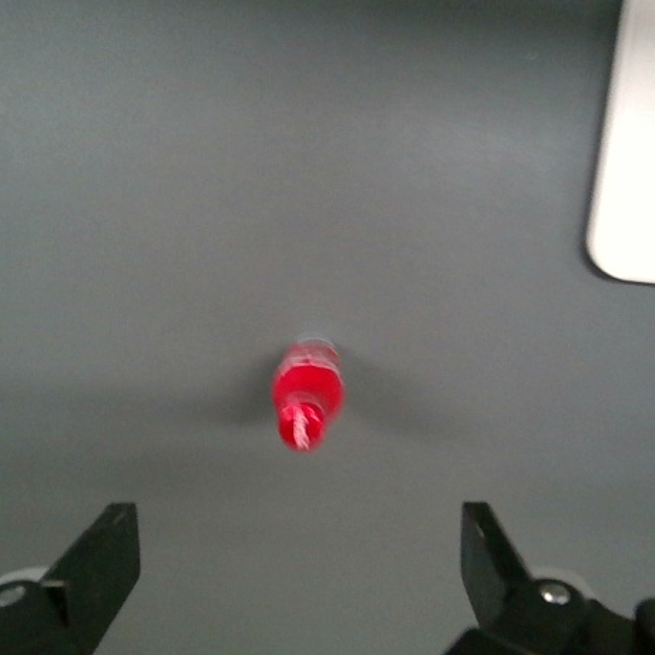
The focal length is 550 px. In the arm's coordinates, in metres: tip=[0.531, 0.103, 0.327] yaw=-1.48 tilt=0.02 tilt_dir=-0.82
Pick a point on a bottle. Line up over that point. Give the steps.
Bottle: at (308, 386)
Going straight down, the gripper lands at: (314, 341)
Offset right in the picture ~ -0.003 m
Offset up in the picture ~ -0.019 m
Picture right, in the arm's axes = (cos(yaw), sin(yaw)) = (cos(-1.48), sin(-1.48)) = (0.091, -0.996)
Picture up, in the arm's axes = (-sin(yaw), cos(yaw)) = (0.996, 0.091)
Move = offset right * picture right + offset up * picture up = -0.003 * (0.091, -0.996) + (-0.019) * (0.996, 0.091) = (-0.019, 0.001) m
New position = tip + move = (0.531, 0.103) + (-0.019, 0.001) = (0.512, 0.104) m
Distance to move = sqrt((-0.019)**2 + 0.001**2) = 0.019 m
Lined up before the move (within 0.02 m)? 0.019 < 0.02, so yes
